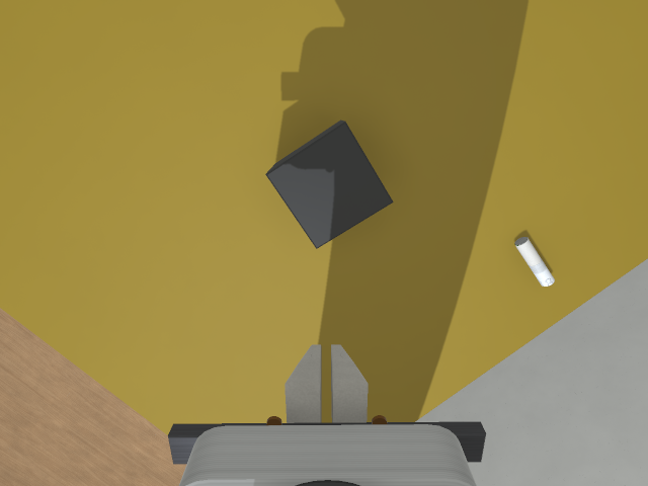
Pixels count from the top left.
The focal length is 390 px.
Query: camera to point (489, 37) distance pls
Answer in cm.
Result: 26.4 cm
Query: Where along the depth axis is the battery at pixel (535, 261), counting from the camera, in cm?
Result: 30.3 cm
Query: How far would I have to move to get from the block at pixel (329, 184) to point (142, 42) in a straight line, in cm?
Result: 16.1 cm
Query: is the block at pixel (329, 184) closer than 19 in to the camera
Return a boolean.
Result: true
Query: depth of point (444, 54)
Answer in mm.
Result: 267 mm
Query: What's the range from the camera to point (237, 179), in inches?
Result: 11.5 in
